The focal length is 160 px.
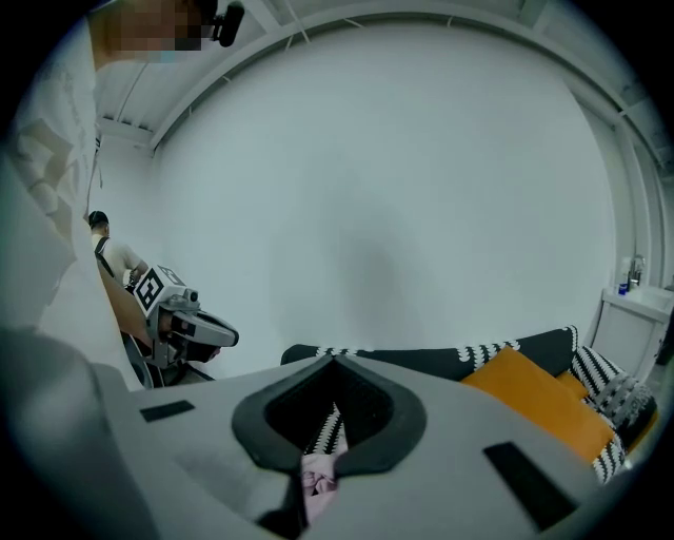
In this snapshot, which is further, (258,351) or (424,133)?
(258,351)

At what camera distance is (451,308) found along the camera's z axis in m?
0.52

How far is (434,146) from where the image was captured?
484 millimetres

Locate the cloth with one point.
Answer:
[318, 478]

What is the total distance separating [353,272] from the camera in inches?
24.23

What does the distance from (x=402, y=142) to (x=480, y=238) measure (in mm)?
484

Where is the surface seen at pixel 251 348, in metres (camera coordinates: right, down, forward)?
(-0.494, 0.435, 0.774)

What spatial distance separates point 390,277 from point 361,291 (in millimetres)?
121

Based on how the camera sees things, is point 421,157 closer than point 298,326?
Yes

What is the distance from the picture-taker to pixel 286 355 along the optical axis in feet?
2.10

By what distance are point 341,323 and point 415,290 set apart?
0.32 metres

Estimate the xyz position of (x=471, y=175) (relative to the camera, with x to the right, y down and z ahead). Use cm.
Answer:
(51.4, -37.2, 46.0)

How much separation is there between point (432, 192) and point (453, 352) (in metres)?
0.62

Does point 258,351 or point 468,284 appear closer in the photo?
point 468,284

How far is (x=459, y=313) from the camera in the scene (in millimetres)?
514

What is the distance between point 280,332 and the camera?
0.72 metres

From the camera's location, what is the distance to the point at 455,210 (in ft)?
1.62

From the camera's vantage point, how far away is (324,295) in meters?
0.65
